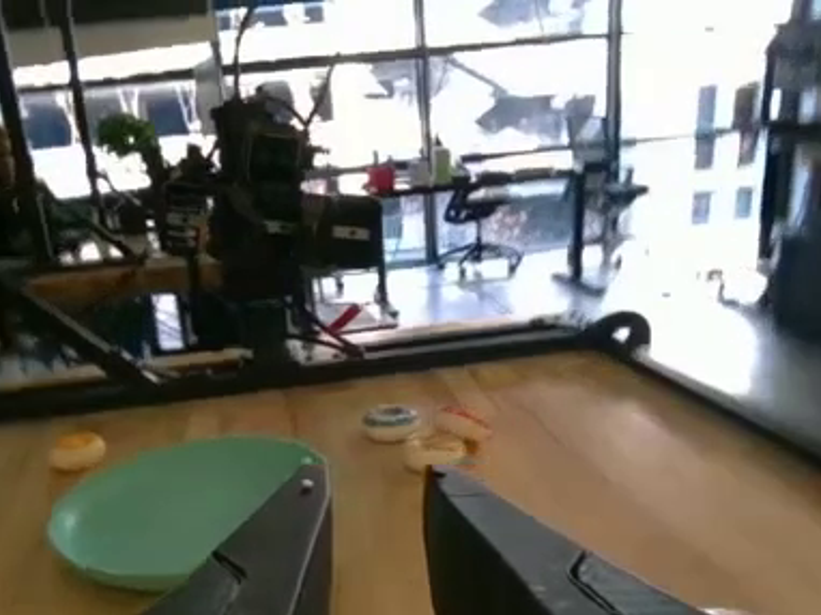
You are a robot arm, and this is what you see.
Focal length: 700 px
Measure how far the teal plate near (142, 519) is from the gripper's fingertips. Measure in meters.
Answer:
0.421 meters.
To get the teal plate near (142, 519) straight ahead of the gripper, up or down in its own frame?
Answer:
Down.
